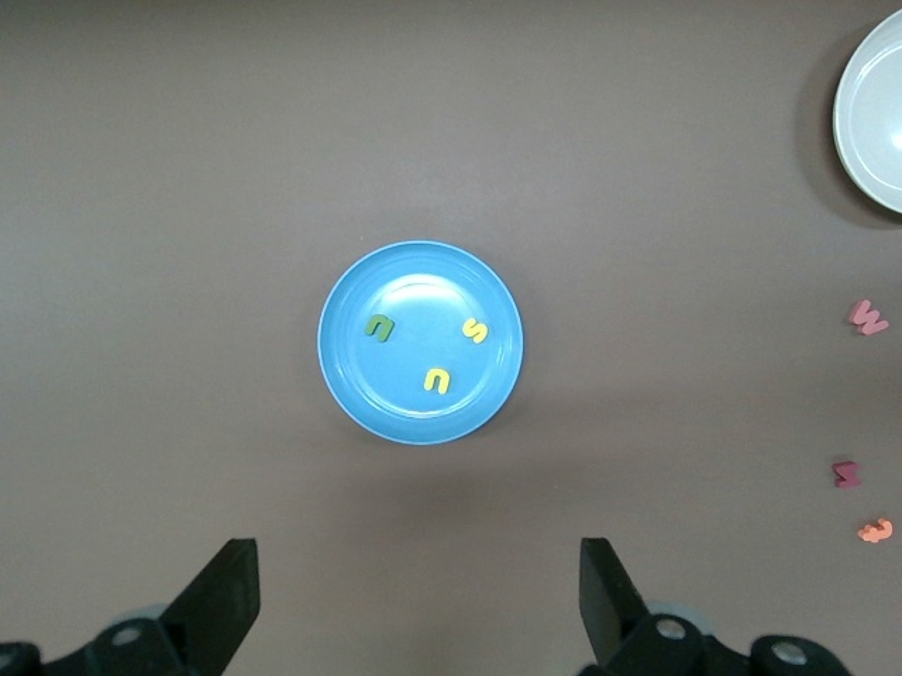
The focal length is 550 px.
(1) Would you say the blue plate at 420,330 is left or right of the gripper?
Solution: left
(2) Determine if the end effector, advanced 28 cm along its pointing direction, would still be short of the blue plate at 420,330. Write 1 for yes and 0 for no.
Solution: 1
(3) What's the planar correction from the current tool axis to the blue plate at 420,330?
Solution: left by 2.5 cm / up by 4.2 cm
